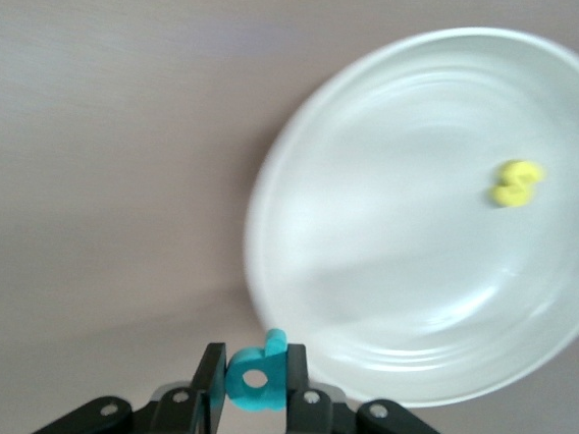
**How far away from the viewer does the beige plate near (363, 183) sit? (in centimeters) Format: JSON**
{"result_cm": 20.3}

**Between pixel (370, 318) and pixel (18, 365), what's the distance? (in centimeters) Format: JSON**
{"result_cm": 20.5}

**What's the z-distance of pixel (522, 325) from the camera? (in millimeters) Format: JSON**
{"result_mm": 231}

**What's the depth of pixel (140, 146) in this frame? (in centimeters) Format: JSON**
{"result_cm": 19.3}

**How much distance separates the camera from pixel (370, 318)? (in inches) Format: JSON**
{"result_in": 8.9}

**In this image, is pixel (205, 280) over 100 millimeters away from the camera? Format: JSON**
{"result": true}

